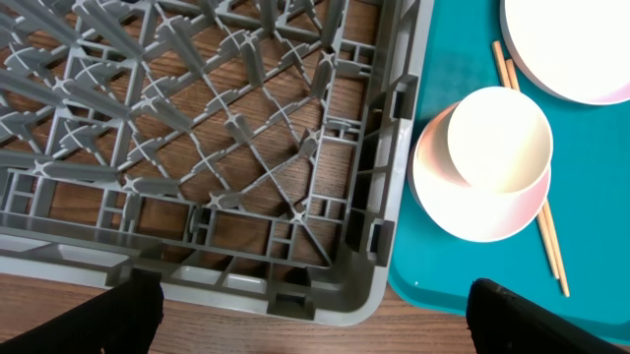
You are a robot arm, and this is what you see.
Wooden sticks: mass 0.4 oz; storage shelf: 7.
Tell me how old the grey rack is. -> The photo doesn't show how old the grey rack is, so I can't tell.
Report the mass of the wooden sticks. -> The wooden sticks have a mass of 0.4 oz.
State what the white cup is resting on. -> A pink and white dish
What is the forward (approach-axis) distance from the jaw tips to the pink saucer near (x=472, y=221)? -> Approximately 15.5 centimeters
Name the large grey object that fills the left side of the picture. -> A plastic dish rack
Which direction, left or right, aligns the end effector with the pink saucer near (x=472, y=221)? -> Right
